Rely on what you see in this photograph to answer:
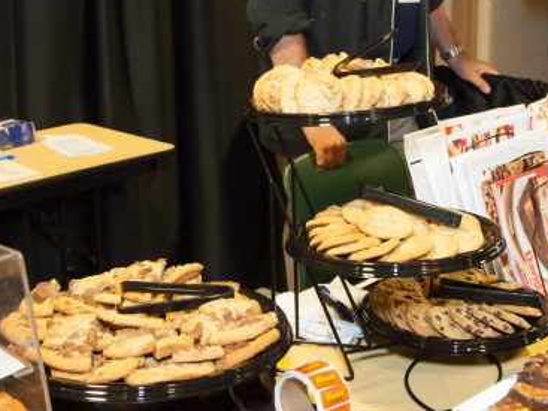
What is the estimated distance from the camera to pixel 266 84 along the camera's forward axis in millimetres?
1704

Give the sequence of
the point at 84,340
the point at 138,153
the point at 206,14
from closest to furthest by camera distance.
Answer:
1. the point at 84,340
2. the point at 138,153
3. the point at 206,14

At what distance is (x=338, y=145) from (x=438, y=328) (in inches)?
17.9

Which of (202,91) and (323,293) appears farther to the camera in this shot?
(202,91)

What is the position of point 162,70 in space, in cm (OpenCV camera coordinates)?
(-35, -43, 365)

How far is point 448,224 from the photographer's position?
1.64m

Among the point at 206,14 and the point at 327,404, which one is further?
the point at 206,14

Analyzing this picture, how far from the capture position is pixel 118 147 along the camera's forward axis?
2.87m

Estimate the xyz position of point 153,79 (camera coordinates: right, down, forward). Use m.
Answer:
(-0.38, -0.39, 3.63)

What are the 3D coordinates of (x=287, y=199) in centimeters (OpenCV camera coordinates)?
(2, -1, 211)

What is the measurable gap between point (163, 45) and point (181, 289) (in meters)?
2.19

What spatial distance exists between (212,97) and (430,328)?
2222 mm

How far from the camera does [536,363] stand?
63.2 inches

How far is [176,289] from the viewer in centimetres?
154

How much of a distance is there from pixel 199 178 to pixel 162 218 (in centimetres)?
19

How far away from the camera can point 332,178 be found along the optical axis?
225 centimetres

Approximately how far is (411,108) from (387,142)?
722 millimetres

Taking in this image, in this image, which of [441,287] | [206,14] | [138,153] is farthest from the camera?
[206,14]

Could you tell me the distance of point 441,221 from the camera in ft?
5.43

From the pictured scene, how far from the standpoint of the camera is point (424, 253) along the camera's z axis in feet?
5.06

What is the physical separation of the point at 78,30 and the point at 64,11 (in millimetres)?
76

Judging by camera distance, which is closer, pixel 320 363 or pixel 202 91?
pixel 320 363

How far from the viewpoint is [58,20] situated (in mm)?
3385
